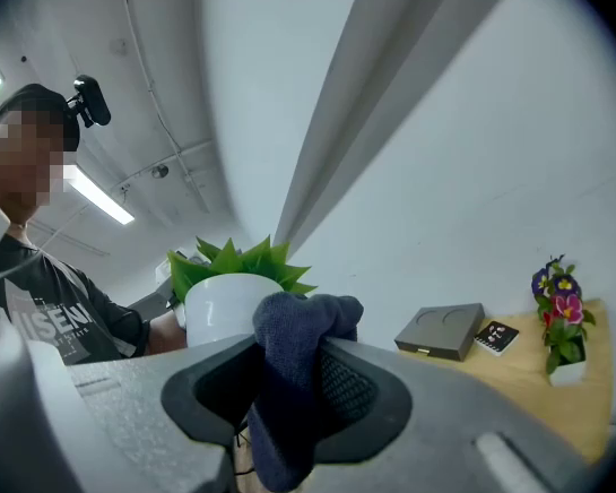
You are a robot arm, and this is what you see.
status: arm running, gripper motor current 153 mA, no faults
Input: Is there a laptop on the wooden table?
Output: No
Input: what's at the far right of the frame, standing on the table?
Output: Potted flowers
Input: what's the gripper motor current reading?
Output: 153 mA
Input: At what distance from the camera does the dark blue cloth seen at (296,321) appear? Tell me briefly.
Output: Around 9 cm.
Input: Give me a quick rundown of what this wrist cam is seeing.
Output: A gripper holds a dark blue cloth by a white pot with green leaves, with a person in a cap on the left and a table with a box and flowers on the right.
